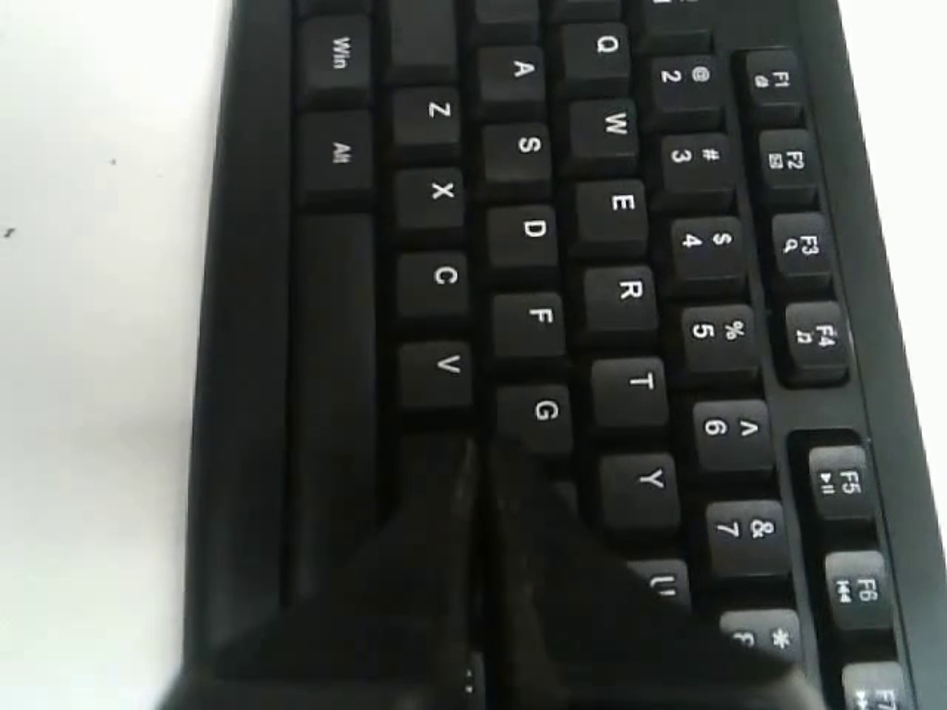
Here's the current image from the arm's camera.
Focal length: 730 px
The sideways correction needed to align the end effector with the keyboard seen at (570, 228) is 1.9 cm to the right.
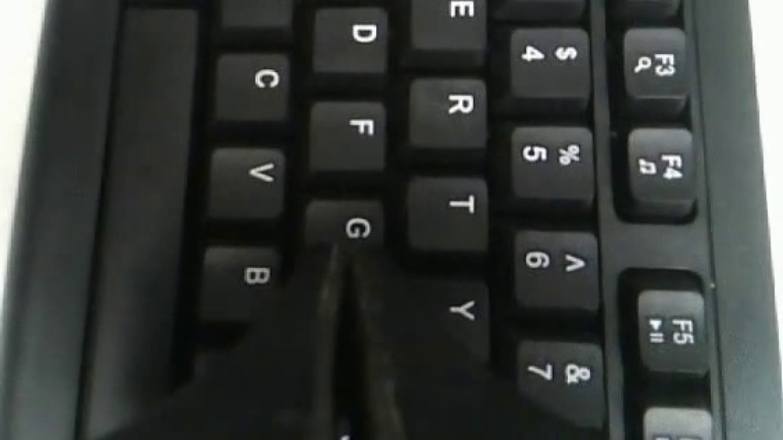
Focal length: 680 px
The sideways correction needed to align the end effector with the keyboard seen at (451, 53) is 2.0 cm to the right.
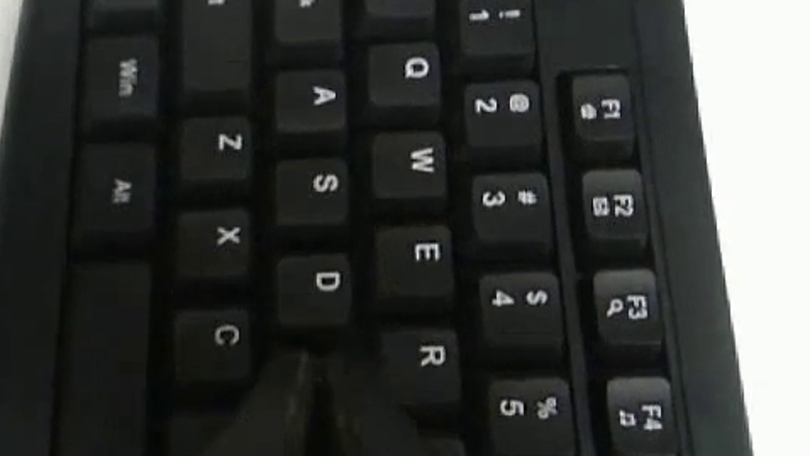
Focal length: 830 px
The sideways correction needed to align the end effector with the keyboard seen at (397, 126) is 1.7 cm to the right.
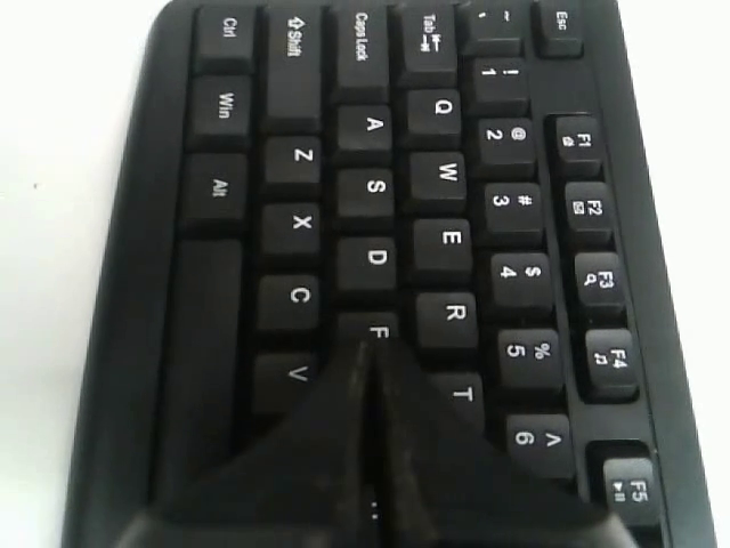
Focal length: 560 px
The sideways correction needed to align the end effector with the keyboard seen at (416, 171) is 1.2 cm to the right.
